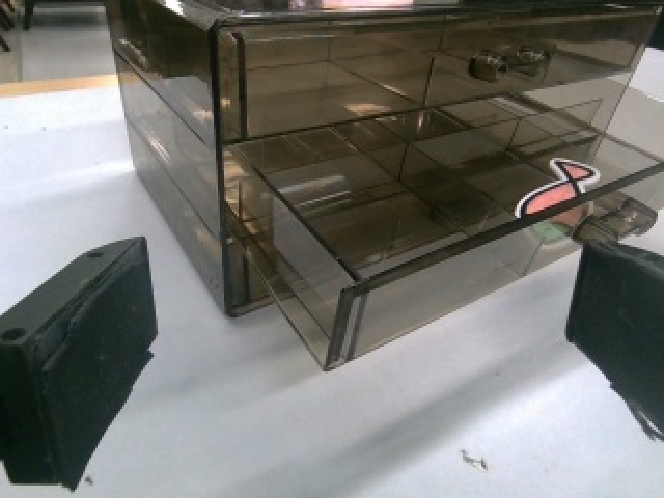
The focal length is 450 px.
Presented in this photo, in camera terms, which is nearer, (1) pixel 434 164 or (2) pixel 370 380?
(2) pixel 370 380

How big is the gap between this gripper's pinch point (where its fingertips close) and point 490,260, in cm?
4.3

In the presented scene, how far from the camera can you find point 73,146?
274 millimetres

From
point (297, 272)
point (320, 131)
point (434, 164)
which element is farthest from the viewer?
point (434, 164)

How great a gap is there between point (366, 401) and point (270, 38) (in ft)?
0.378

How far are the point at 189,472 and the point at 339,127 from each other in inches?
4.56

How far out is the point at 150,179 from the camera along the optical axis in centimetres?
22.2

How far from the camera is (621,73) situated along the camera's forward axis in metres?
0.236

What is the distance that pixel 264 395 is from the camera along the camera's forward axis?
0.488 feet

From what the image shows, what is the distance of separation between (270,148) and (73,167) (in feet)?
0.571

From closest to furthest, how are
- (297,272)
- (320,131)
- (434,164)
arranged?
(297,272) < (320,131) < (434,164)

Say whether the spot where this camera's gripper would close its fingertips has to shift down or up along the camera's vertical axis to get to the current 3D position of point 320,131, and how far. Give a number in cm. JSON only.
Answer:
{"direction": "up", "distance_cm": 4.1}

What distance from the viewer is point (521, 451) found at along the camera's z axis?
0.142 metres

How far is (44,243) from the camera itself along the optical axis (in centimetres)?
19.8

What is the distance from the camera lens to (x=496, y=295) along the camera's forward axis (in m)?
0.199

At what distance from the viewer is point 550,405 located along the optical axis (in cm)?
15.6

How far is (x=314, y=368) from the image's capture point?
159 mm

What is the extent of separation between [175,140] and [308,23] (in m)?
0.068

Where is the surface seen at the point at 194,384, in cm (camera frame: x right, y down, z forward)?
(-4.6, 4.6, 14.9)

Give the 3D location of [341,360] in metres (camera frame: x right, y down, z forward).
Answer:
(0.002, 0.029, 0.117)

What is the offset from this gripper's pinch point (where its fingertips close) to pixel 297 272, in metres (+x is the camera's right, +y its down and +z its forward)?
(-0.015, 0.005, 0.015)

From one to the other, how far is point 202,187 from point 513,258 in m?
0.102

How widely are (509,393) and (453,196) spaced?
0.297 feet

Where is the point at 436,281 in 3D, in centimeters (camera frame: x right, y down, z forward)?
(2.7, 0.8, 11.8)

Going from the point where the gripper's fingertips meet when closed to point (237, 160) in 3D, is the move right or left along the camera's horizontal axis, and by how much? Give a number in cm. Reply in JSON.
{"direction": "left", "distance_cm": 3.3}

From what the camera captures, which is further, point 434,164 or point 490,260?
point 434,164

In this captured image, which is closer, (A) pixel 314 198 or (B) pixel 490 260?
(B) pixel 490 260
